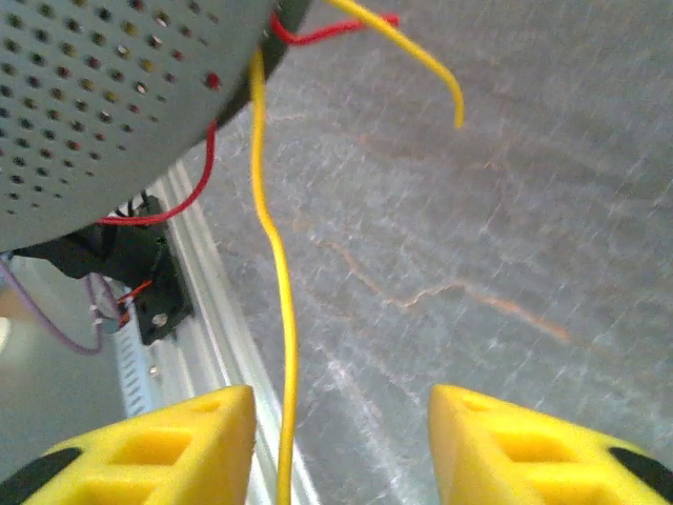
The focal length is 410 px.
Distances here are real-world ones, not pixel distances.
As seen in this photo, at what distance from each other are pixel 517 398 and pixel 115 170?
0.775 ft

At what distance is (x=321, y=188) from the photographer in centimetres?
38.3

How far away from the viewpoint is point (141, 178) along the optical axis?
0.09 metres

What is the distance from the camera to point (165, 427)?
72 millimetres

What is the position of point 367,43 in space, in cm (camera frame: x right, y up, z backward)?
(2.8, 21.5, -42.9)

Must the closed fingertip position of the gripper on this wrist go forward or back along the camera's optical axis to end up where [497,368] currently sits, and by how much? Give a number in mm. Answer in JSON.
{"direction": "forward", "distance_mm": 155}

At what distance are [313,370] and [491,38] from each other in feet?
1.02

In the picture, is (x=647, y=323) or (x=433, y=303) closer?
(x=647, y=323)

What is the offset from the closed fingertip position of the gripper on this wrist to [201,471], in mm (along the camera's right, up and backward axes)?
(-21, 2, 33)

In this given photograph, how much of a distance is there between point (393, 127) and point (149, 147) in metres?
0.30

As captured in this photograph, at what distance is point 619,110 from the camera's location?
10.54 inches

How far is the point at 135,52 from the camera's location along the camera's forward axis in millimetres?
75

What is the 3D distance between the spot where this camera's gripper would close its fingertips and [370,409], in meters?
0.20

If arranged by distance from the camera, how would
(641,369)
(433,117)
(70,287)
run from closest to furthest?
(641,369), (433,117), (70,287)

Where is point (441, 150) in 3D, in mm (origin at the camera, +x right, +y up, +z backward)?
(81, 79, -330)

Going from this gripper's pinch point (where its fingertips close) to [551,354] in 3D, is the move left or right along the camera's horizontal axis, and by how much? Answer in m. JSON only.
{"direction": "right", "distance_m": 0.122}

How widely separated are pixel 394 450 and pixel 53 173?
0.810ft

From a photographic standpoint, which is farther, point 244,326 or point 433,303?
point 244,326

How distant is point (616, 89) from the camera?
0.898ft

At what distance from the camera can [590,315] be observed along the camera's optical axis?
23.4 cm

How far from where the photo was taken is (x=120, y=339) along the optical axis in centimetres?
46.1

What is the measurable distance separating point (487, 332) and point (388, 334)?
0.07m

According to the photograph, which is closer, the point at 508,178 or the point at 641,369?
the point at 641,369

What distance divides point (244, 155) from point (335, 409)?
0.989 feet

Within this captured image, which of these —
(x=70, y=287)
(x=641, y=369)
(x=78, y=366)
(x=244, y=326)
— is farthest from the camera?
(x=70, y=287)

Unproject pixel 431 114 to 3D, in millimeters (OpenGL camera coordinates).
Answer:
(77, 115, -349)

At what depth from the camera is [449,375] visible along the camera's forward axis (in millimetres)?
262
